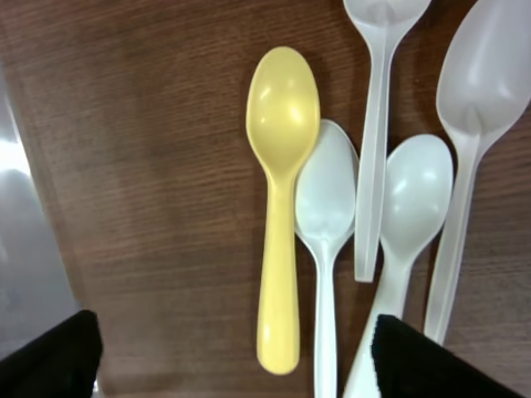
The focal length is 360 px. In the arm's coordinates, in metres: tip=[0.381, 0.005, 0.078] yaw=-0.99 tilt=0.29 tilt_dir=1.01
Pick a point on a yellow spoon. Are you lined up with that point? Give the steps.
Yellow spoon: at (281, 106)
Spot straight below the gripper: (258, 238)
Gap right in the image ≈ 0.011 m
Gap up in the image ≈ 0.064 m
Image right, in the arm's axes = (cos(yaw), sin(yaw)) = (cos(-0.99), sin(-0.99)) = (0.549, -0.836)
Image up, in the arm's axes = (-sin(yaw), cos(yaw)) = (0.836, 0.549)
Move = gap right · image right + gap up · image up = 0.011 · (0.549, -0.836) + 0.064 · (0.836, 0.549) = (0.060, 0.026) m
Goal = tip + move = (0.381, 0.005) + (0.060, 0.026) = (0.441, 0.031) m
Distance to move = √(0.060² + 0.026²) = 0.065 m
Lined up (within 0.02 m)? 0.065 ≥ 0.02, so no
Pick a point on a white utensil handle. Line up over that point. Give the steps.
White utensil handle: at (373, 161)
Spot straight below the gripper: (258, 238)
Gap right in the image ≈ 0.051 m
Gap up in the image ≈ 0.039 m
Image right, in the arm's axes = (cos(yaw), sin(yaw)) = (cos(-0.99), sin(-0.99)) = (0.549, -0.836)
Image up, in the arm's axes = (-sin(yaw), cos(yaw)) = (0.836, 0.549)
Move = gap right · image right + gap up · image up = 0.051 · (0.549, -0.836) + 0.039 · (0.836, 0.549) = (0.061, -0.021) m
Goal = tip + move = (0.381, 0.005) + (0.061, -0.021) = (0.442, -0.016) m
Distance to move = √(0.061² + (-0.021)²) = 0.065 m
Lined up to begin with (within 0.02 m)? 0.065 ≥ 0.02, so no
